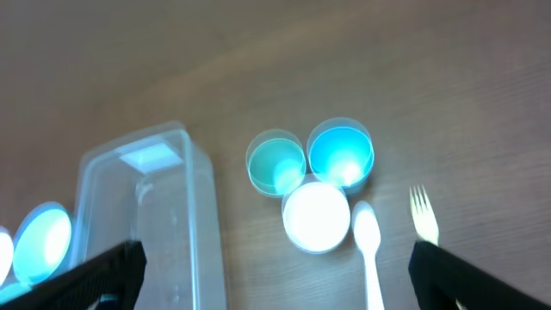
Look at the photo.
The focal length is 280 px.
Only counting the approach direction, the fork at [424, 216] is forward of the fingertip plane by 21.7 centimeters.
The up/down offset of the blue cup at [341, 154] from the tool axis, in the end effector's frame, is 8.5 centimeters down.
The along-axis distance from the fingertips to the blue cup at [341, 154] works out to 26.9 centimeters.
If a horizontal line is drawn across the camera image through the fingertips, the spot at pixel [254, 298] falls below it.
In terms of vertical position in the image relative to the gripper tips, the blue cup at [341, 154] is further up.
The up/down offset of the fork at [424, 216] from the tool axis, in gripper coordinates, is 14.8 centimeters down.
